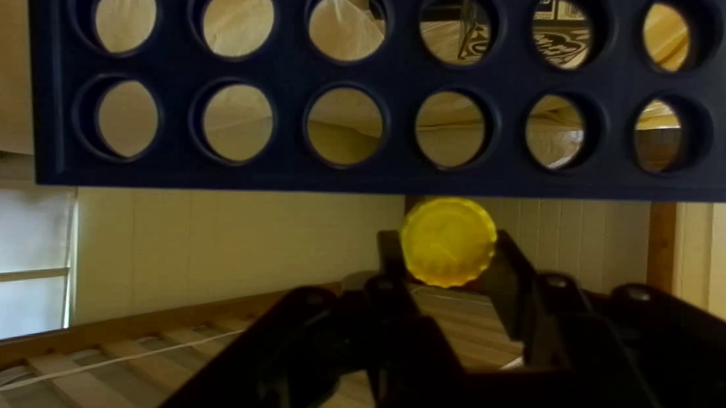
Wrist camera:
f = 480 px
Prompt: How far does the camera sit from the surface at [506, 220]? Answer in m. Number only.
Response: 1.82

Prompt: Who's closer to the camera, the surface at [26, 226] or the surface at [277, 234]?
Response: surface at [26, 226]

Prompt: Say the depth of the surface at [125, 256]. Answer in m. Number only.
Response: 1.25

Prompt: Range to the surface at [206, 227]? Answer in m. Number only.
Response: 1.41

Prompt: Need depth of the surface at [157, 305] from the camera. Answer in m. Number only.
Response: 1.31

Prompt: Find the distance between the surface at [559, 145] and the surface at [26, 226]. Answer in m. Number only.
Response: 1.32

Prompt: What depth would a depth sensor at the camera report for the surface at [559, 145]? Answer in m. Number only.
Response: 1.29

